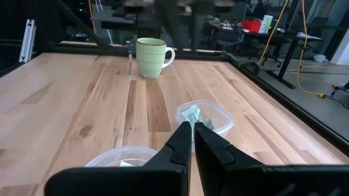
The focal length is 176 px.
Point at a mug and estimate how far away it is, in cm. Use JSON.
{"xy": [151, 57], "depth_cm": 50.0}
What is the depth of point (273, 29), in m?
2.63
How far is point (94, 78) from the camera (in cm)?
49.3
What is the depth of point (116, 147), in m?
0.28
